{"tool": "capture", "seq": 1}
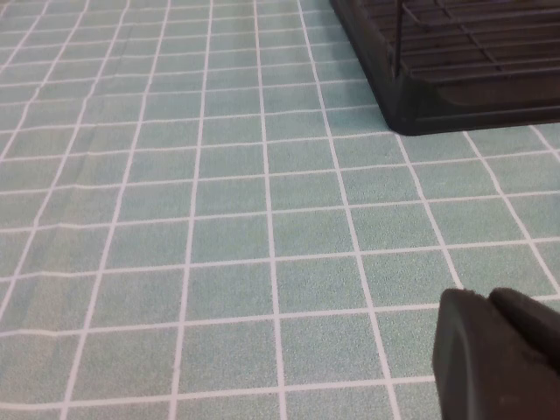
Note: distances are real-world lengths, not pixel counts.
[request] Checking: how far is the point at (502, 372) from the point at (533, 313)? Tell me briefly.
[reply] That's roughly 2.5 cm.
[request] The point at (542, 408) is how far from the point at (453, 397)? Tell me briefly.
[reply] They're about 1.1 cm apart.
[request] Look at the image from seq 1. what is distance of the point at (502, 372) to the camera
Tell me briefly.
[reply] About 7.9 cm from the camera.
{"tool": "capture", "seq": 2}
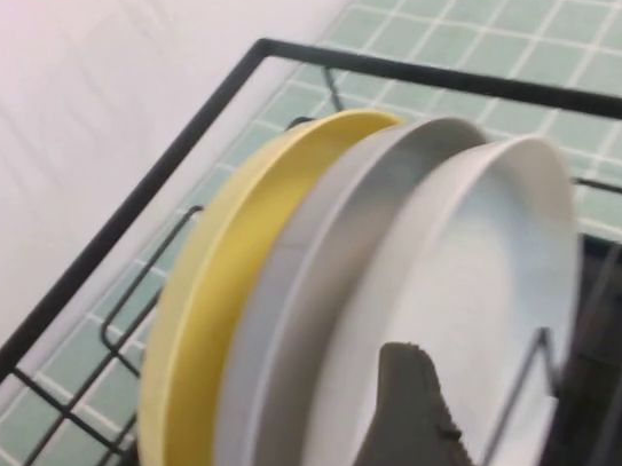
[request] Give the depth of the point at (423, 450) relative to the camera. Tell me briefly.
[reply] The camera is 7.9 cm from the point at (423, 450).
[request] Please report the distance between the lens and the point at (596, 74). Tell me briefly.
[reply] The camera is 45.4 cm from the point at (596, 74).
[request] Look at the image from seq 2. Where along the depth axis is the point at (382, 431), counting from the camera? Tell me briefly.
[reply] 8.3 cm or so.
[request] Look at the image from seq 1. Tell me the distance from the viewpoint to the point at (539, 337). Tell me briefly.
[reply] 9.1 cm.
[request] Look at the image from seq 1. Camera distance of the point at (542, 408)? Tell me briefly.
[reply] It's 6.8 cm away.
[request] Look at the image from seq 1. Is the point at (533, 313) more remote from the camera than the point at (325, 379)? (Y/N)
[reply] N
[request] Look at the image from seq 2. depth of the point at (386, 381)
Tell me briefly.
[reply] Estimated at 9.7 cm.
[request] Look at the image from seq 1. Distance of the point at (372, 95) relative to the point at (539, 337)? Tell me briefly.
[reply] Looks like 37.3 cm.
